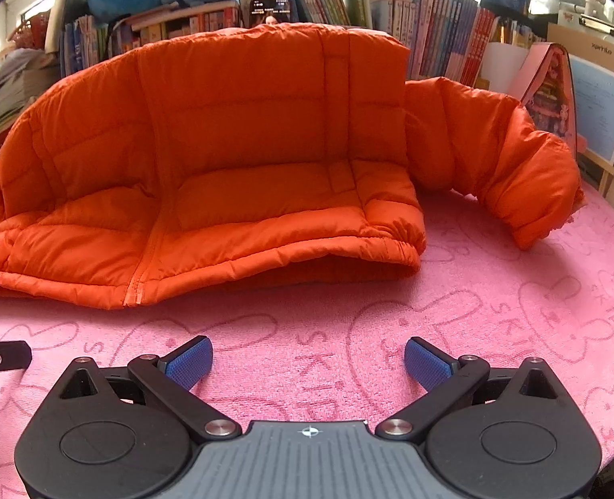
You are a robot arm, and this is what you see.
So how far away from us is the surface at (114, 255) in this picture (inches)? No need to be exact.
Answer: 7 in.
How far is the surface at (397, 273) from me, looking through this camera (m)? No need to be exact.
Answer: 0.19 m.
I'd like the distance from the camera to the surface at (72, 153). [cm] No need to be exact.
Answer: 21 cm.
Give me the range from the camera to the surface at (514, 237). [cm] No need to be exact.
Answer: 22 cm.
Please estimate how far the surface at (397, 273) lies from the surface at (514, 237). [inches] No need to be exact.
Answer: 5 in.
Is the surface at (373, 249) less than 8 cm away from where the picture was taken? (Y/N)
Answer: N.
